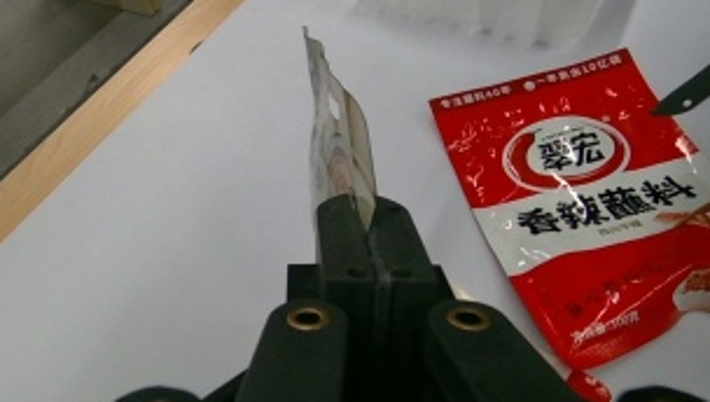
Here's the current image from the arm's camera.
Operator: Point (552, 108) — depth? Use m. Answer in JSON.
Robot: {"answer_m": 0.40}
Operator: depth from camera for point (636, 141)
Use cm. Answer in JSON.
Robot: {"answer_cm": 38}
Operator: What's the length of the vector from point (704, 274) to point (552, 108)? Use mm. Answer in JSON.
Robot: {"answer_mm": 159}
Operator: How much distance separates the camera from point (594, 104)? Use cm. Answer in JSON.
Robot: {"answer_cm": 40}
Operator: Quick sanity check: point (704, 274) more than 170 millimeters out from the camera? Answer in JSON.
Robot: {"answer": true}
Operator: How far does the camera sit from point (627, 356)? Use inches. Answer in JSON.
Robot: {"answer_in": 12}
